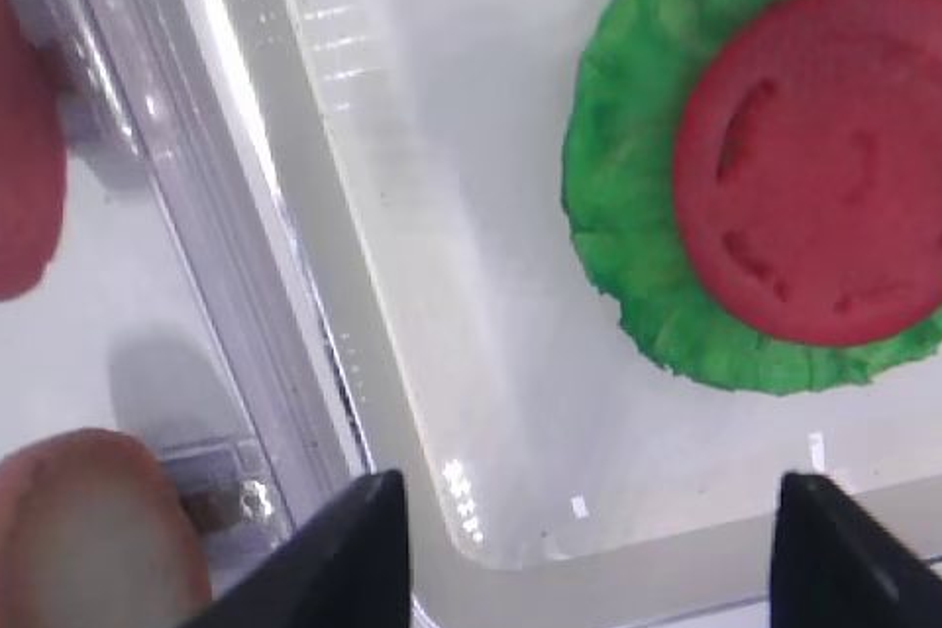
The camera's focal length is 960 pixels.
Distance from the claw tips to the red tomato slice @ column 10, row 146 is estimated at 15 cm.
